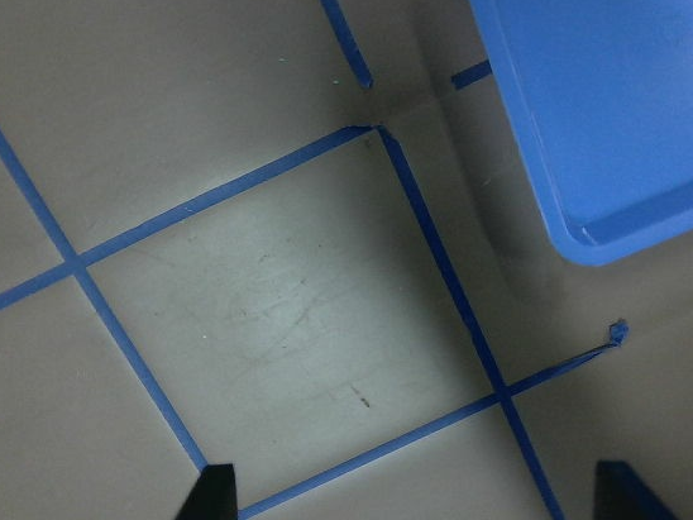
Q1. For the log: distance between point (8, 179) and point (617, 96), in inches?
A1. 16.7 inches

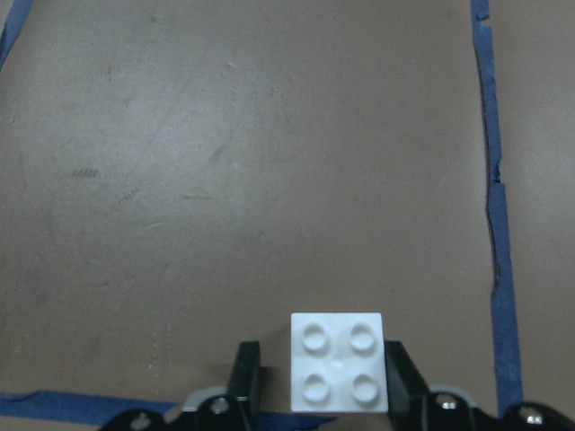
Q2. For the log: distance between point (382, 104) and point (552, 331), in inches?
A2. 4.8 inches

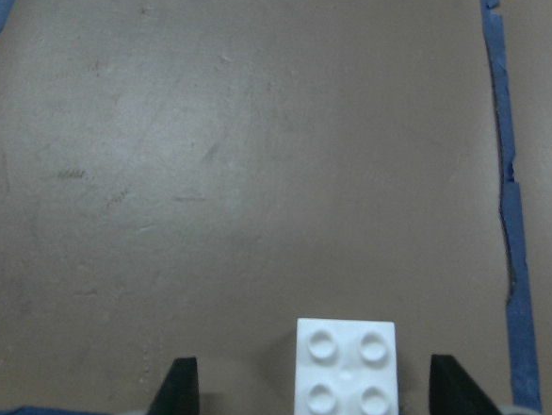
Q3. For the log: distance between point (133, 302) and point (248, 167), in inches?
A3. 2.8 inches

